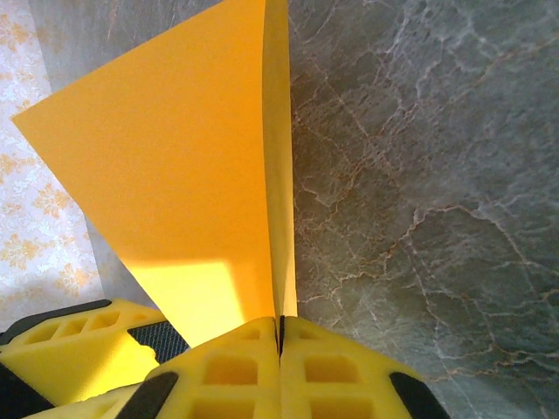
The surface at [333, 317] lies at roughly 120 mm from the camera.
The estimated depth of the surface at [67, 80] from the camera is 414 mm.
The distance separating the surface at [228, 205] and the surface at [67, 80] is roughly 414 mm.
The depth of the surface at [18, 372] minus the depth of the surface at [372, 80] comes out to 37 mm.
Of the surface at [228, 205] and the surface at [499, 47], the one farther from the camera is the surface at [228, 205].
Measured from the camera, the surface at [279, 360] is 68 mm away.
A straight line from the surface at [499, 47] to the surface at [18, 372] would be 176 mm long.
